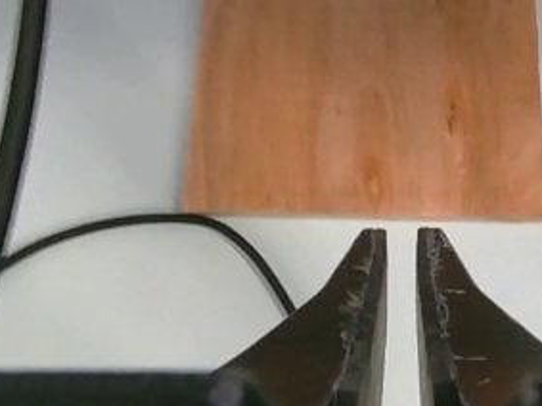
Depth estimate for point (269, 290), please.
About 45.3 cm from the camera.
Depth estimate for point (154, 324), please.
About 45.4 cm from the camera.
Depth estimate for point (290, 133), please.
About 46.4 cm from the camera.
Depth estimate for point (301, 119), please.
About 46.6 cm from the camera.
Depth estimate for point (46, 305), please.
About 46.1 cm from the camera.
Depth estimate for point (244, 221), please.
About 46.3 cm from the camera.
